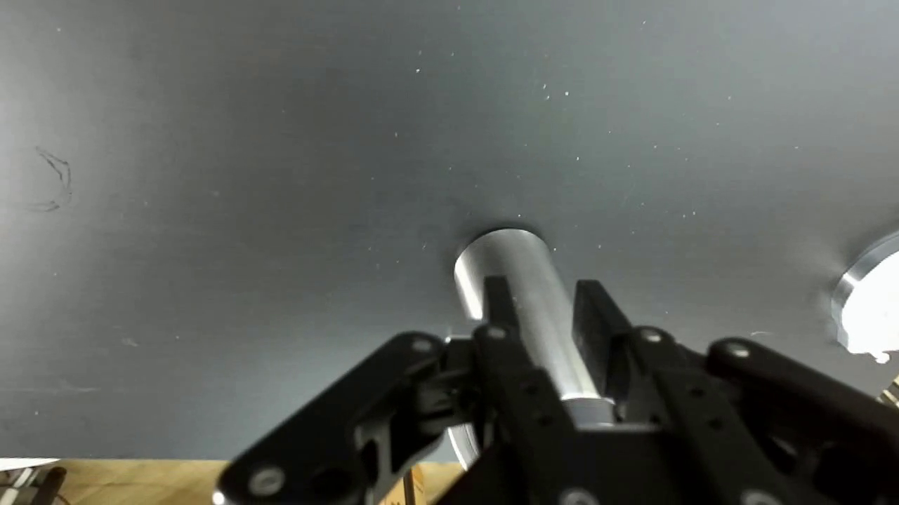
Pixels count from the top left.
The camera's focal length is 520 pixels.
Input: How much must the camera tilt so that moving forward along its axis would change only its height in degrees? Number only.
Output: 35
